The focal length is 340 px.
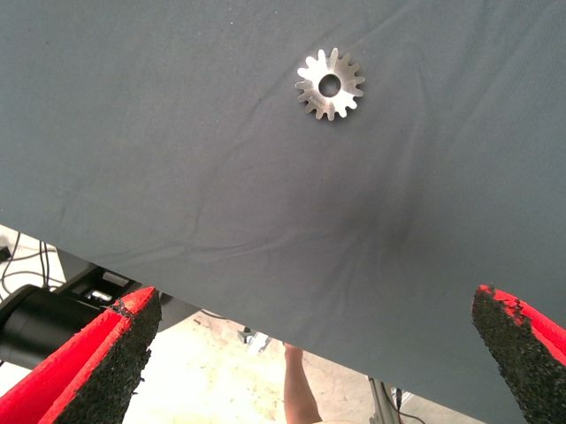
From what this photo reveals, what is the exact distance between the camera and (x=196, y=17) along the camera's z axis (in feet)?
0.851

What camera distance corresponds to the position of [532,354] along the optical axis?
7.4 centimetres

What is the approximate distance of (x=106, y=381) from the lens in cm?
7.1

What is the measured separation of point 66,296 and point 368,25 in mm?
686

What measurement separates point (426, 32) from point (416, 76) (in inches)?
1.28

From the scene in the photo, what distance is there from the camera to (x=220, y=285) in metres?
0.359

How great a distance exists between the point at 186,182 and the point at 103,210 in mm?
87

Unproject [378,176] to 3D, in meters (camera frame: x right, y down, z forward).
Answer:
(0.083, -0.029, 0.311)

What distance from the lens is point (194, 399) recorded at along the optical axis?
1.701 metres

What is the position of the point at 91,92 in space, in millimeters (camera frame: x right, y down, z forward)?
(-165, -96, 282)

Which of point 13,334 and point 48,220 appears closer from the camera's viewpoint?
point 48,220

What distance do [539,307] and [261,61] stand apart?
14.93 inches

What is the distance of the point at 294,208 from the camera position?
0.325 metres

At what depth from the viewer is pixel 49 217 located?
326mm

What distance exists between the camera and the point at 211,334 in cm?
161.1

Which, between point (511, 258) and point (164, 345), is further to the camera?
point (164, 345)

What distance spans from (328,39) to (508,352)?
9.67 inches

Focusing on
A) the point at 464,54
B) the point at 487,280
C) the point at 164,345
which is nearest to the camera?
the point at 464,54

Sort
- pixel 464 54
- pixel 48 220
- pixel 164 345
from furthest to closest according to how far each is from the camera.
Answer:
pixel 164 345
pixel 48 220
pixel 464 54

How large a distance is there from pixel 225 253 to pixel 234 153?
10.5 centimetres

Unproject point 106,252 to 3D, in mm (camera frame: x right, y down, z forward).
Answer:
(-184, 45, 341)

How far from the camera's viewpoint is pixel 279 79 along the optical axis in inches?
10.92

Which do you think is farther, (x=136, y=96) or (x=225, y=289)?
(x=225, y=289)
